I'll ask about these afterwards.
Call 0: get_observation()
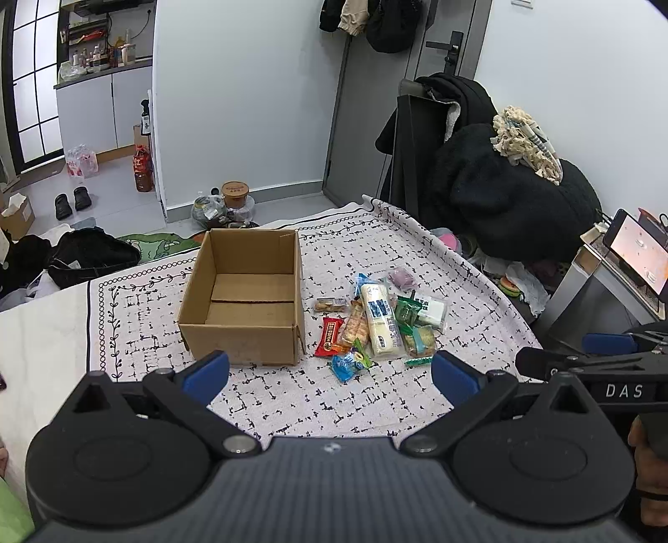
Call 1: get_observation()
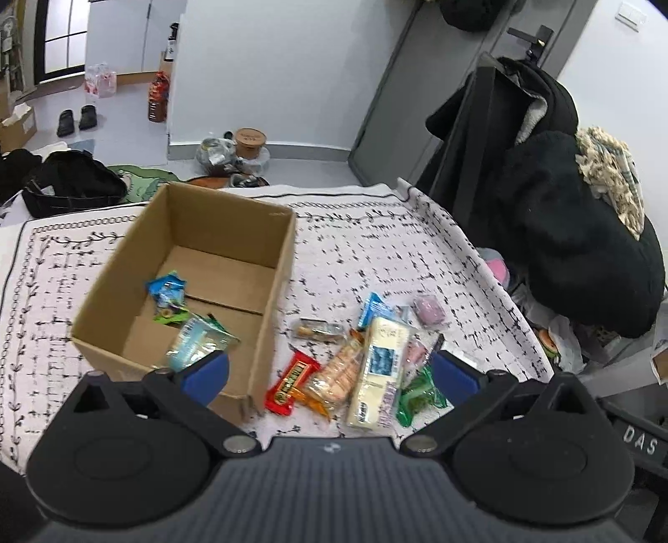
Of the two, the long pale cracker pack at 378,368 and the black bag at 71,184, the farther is the black bag.
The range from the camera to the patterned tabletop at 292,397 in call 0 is 390 mm.
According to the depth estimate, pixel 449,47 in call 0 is 818 mm from the camera.
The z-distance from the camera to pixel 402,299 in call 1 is 410 mm.
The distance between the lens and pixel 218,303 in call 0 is 497 mm.
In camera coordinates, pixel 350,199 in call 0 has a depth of 1640 mm.
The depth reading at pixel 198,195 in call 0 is 1440 mm.
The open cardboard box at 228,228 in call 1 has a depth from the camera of 335 mm.
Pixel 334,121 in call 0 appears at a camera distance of 1557 mm.
